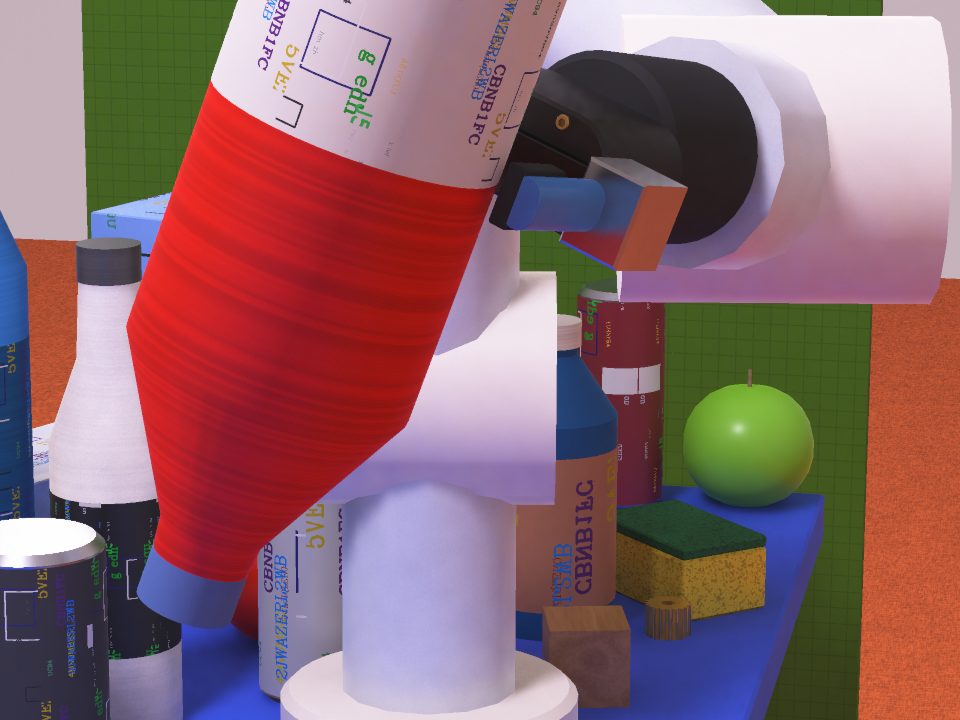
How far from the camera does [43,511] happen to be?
5.523 feet

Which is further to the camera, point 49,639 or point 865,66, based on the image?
point 49,639

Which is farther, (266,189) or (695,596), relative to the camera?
(695,596)

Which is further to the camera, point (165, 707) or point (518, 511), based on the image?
point (518, 511)

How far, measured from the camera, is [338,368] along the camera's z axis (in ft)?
2.70

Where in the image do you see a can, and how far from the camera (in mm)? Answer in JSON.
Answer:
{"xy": [628, 382], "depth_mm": 1736}

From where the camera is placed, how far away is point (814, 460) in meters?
2.02

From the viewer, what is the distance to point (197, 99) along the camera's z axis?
2.05 m

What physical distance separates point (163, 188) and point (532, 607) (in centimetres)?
65.8

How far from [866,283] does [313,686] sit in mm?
410

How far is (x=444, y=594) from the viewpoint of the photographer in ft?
4.25

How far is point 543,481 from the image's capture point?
128.1 cm

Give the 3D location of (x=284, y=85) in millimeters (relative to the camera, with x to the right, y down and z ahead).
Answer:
(-54, -75, 805)

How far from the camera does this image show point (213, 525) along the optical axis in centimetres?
85.7

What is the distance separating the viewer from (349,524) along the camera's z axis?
51.56 inches

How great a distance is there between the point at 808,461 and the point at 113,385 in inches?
21.65

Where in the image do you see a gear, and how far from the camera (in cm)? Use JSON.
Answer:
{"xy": [667, 618], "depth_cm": 151.7}

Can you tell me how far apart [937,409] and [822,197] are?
392.6cm

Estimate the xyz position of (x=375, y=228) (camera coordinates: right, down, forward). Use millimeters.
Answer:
(-29, -36, 811)
